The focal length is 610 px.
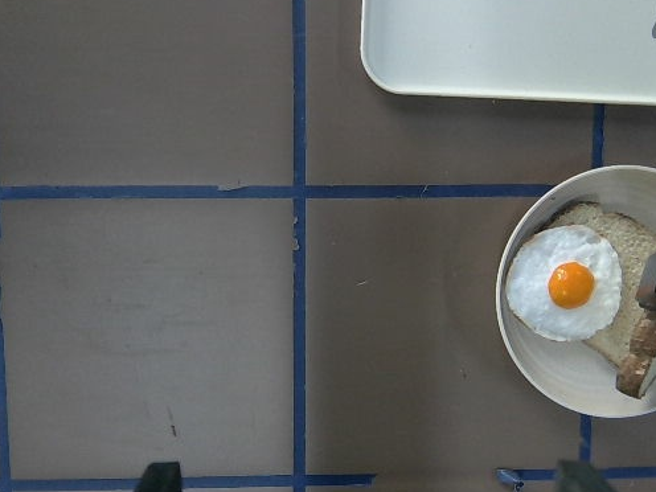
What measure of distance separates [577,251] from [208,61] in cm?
32.1

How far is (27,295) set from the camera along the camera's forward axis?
481 millimetres

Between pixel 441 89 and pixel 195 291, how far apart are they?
0.826ft

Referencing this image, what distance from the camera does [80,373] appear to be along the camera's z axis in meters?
0.488

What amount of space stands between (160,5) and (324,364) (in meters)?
0.309

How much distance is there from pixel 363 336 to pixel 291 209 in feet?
0.388

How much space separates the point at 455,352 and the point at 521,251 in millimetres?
98

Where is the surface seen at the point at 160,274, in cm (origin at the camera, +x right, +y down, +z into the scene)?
(-13.3, 2.3, 48.6)

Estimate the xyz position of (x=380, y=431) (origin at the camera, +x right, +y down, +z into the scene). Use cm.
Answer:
(4.3, 15.4, 50.5)

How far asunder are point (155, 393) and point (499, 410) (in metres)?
0.283

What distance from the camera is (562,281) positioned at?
46.9cm

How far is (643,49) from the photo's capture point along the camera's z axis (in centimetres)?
49.5

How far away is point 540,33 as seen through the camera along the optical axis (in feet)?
1.603

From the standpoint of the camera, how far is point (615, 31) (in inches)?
19.37

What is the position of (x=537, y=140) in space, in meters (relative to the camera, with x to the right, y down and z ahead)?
(0.168, -0.084, 0.496)

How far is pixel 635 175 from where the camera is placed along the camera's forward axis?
0.477 metres

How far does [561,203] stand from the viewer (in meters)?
0.485

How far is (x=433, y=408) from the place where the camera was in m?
0.506
